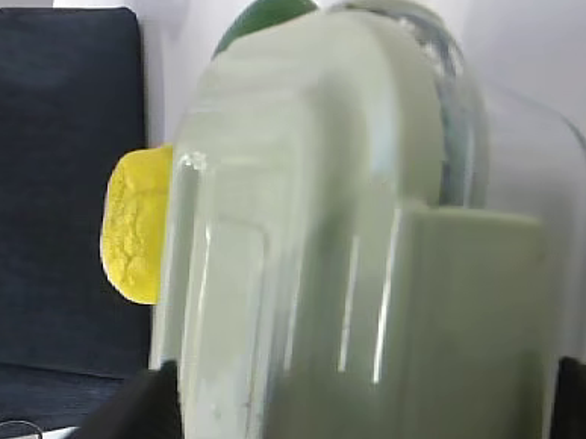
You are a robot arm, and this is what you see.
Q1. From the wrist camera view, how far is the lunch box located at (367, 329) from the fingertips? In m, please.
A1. 0.019 meters

